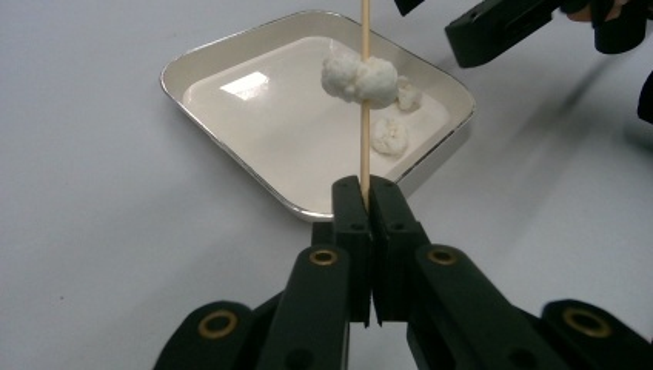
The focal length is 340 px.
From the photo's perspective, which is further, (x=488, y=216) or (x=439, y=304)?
(x=488, y=216)

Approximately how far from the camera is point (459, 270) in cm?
6.3

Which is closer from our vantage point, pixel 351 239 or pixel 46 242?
pixel 351 239

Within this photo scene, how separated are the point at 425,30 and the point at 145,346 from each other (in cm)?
31.0

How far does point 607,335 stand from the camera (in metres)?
0.05

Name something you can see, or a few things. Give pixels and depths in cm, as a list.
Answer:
- tray (231, 59): 22.4 cm

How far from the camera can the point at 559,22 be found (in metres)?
0.34

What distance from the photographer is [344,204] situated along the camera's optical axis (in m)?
0.09

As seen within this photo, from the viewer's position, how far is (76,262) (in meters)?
0.14

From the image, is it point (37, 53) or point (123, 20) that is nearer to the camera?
point (37, 53)

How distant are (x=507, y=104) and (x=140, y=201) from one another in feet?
0.80

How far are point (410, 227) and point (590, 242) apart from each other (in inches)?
6.10

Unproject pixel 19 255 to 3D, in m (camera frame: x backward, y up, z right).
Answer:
(-0.135, -0.028, -0.125)

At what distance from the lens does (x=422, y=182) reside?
186 millimetres

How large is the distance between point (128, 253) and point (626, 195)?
26.8 cm

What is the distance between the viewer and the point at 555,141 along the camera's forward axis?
0.22m

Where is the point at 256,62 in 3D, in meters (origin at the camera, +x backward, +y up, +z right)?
(-0.235, 0.086, -0.050)

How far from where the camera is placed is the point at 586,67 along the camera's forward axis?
290 mm
